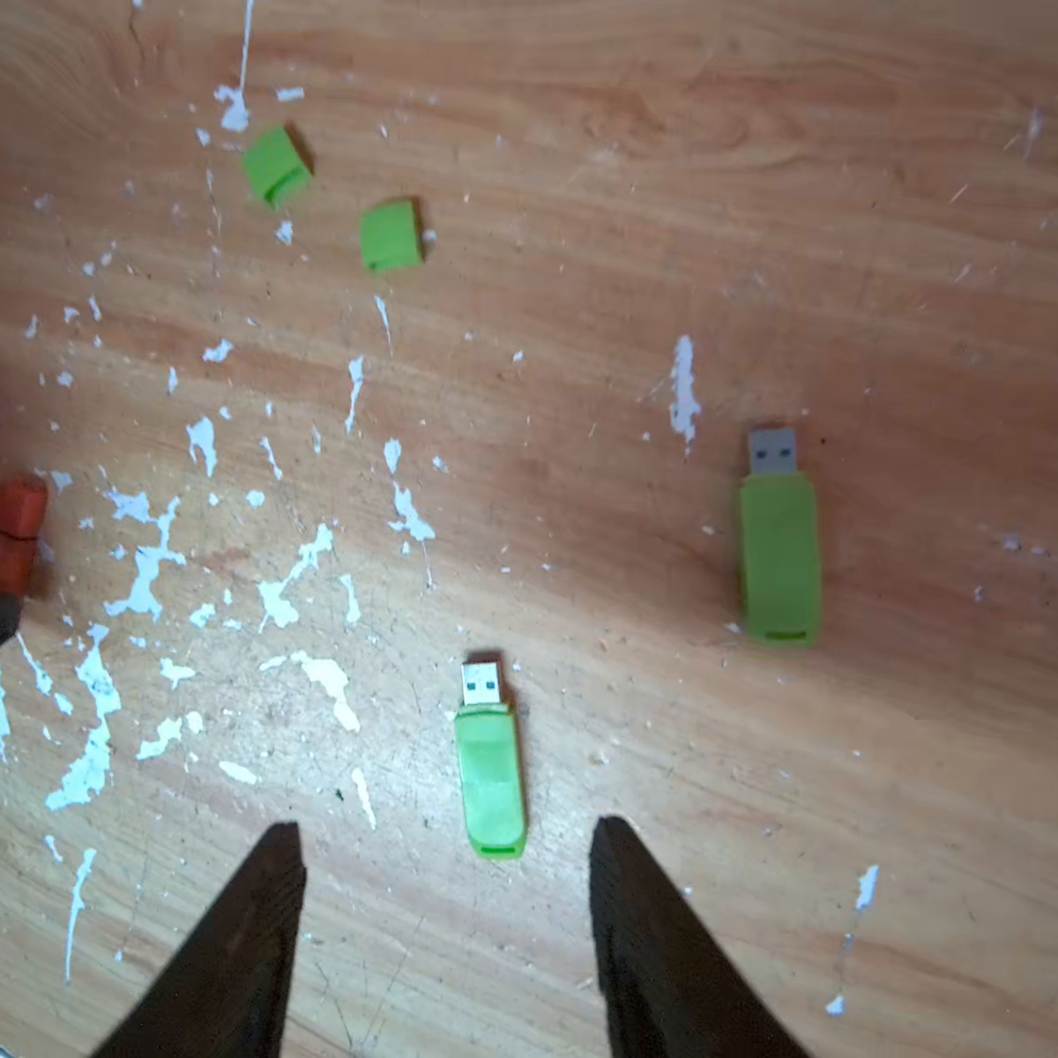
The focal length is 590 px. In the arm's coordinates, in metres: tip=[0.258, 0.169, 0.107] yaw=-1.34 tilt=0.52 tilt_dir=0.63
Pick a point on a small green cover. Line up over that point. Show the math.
Small green cover: pixel (276, 170)
Spot straight below the gripper: (519, 693)
Error right in the image: about -0.079 m
Error up in the image: about 0.158 m
Image right, in the arm's axes = (cos(yaw), sin(yaw)) = (cos(-1.34), sin(-1.34)) = (0.229, -0.973)
Image up, in the arm's axes = (-sin(yaw), cos(yaw)) = (0.973, 0.229)
Move = error right * image right + error up * image up = -0.079 * (0.229, -0.973) + 0.158 * (0.973, 0.229) = (0.136, 0.113) m
Goal = tip + move = (0.258, 0.169) + (0.136, 0.113) = (0.394, 0.282) m
Distance to move = sqrt(0.136^2 + 0.113^2) = 0.177 m
Already lined up (within 0.02 m)? 0.177 >= 0.02, so no
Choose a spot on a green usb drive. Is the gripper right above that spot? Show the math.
Green usb drive: pixel (776, 494)
Spot straight below the gripper: (519, 693)
Error right in the image: about 0.071 m
Error up in the image: about 0.058 m
Image right, in the arm's axes = (cos(yaw), sin(yaw)) = (cos(-1.34), sin(-1.34)) = (0.229, -0.973)
Image up, in the arm's axes = (-sin(yaw), cos(yaw)) = (0.973, 0.229)
Move = error right * image right + error up * image up = 0.071 * (0.229, -0.973) + 0.058 * (0.973, 0.229) = (0.073, -0.056) m
Goal = tip + move = (0.258, 0.169) + (0.073, -0.056) = (0.331, 0.113) m
Distance to move = sqrt(0.073^2 + (-0.056)^2) = 0.092 m
Lined up (within 0.02 m)? 0.092 >= 0.02, so no
